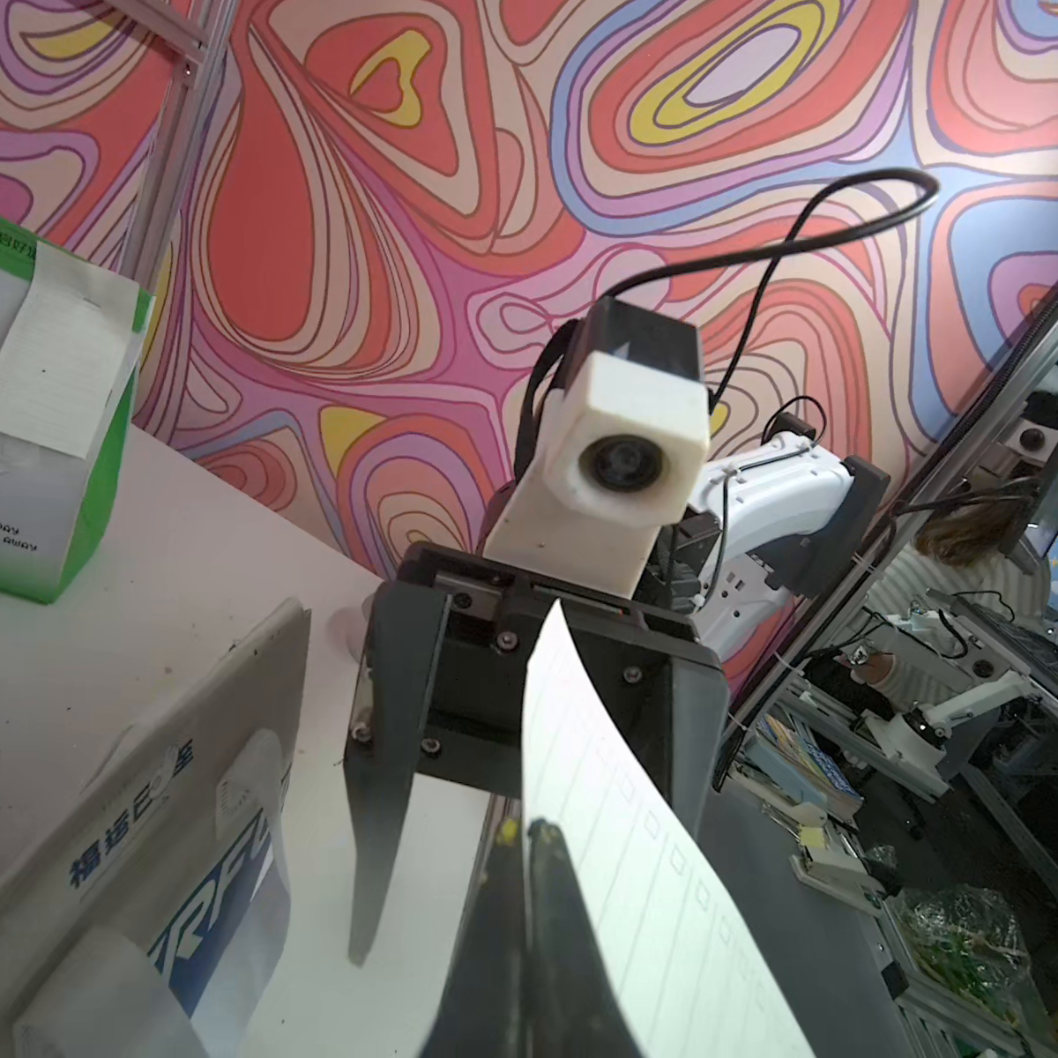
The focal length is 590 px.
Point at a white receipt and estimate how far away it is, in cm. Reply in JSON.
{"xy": [67, 339], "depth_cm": 45.9}
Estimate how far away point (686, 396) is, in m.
0.146
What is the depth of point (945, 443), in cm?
73.1
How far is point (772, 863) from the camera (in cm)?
77.2
